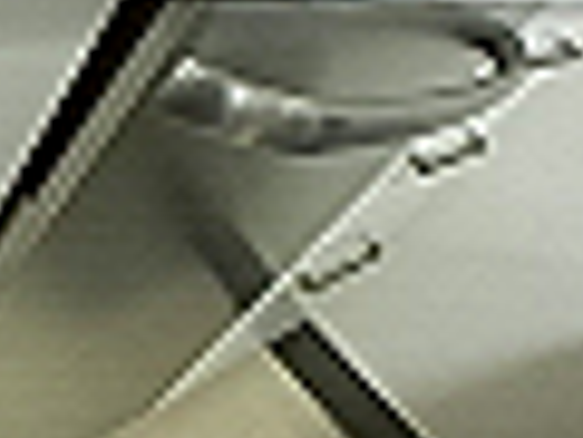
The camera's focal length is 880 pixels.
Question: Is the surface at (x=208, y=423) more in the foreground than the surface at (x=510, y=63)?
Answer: No

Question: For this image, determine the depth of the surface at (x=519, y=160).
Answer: Approximately 1.47m

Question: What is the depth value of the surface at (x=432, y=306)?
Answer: Approximately 1.58m

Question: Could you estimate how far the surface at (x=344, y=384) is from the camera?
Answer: Approximately 1.66m

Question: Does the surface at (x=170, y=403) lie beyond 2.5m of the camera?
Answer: No

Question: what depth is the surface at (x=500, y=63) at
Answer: Approximately 0.90m

